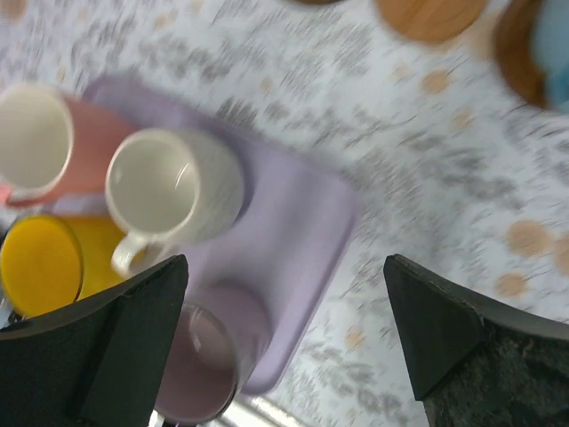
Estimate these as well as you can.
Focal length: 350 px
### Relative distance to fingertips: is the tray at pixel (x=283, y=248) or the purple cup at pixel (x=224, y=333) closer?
the purple cup

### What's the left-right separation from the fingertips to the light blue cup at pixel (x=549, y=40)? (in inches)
6.7 inches right

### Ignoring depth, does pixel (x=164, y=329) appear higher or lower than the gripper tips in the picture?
lower

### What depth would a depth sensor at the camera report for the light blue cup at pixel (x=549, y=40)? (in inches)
around 8.7 inches

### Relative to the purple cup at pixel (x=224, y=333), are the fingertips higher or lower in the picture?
higher

